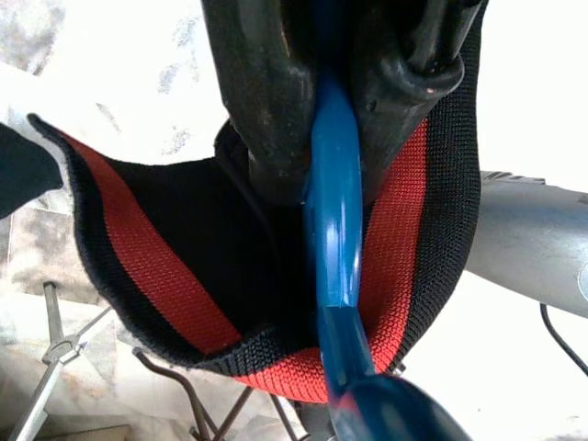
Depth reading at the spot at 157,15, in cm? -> 76.2 cm
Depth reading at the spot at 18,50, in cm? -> 80.3 cm
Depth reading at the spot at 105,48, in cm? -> 79.2 cm
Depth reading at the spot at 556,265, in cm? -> 22.5 cm
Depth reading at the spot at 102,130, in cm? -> 86.8 cm
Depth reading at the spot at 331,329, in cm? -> 7.2 cm
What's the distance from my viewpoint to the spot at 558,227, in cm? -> 22.6 cm
